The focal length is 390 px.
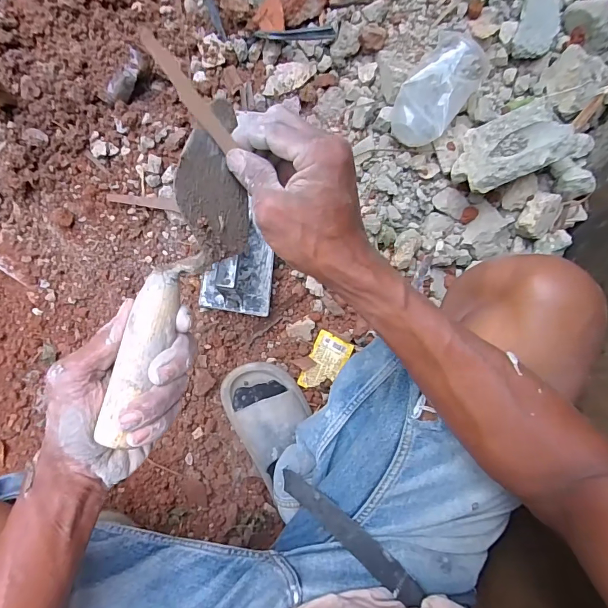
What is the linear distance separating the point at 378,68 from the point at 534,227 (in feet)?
1.197

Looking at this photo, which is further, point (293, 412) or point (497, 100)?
point (497, 100)

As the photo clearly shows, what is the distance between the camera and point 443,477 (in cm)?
37.8

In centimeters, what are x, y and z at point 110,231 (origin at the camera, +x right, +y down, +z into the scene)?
(-31.2, -11.6, 62.9)

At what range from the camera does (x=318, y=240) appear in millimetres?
277

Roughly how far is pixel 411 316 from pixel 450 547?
0.260 meters

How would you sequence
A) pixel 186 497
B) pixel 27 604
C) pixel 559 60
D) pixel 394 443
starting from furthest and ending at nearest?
pixel 559 60 > pixel 186 497 > pixel 394 443 > pixel 27 604

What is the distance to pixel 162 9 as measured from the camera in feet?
2.195

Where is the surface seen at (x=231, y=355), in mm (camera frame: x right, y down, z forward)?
(-122, 87, 658)

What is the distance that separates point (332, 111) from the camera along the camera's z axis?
0.658 m

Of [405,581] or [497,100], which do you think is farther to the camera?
[497,100]

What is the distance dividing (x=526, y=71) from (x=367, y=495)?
2.496 feet

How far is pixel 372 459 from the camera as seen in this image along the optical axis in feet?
1.352

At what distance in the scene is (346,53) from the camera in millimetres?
660

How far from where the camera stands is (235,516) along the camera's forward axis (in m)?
0.608

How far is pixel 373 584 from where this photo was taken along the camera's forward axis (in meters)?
0.367

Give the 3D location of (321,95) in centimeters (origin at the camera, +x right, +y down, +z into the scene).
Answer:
(2.9, -35.1, 65.8)

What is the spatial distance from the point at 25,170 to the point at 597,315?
2.515 ft

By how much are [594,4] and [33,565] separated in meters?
1.034

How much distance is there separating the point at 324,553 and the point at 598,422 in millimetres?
336

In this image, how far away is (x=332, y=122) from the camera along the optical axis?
0.662 meters

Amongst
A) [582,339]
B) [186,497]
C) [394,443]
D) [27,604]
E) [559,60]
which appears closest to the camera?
[27,604]

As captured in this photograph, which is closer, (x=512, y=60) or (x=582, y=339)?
(x=582, y=339)
